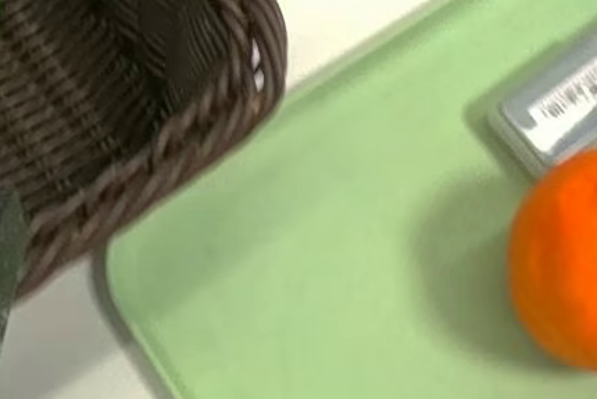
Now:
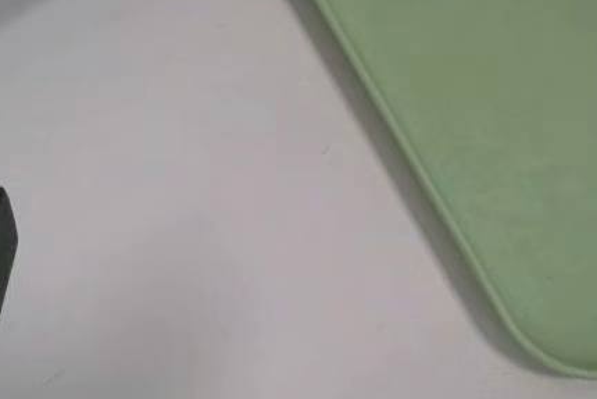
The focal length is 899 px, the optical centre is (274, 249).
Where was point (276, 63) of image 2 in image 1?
out of view
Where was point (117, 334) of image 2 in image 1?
out of view
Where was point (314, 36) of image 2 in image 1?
out of view
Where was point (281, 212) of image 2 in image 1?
out of view
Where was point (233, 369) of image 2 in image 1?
out of view
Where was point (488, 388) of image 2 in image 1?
out of view
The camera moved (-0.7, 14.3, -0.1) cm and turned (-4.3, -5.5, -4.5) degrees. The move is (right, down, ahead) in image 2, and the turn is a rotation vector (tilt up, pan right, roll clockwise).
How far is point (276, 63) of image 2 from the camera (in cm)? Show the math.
In image 1: out of view, so can't triangulate
Estimated depth ≈ 32.9 cm
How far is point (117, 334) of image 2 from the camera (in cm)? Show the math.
In image 1: out of view, so can't triangulate
Estimated depth ≈ 32.1 cm
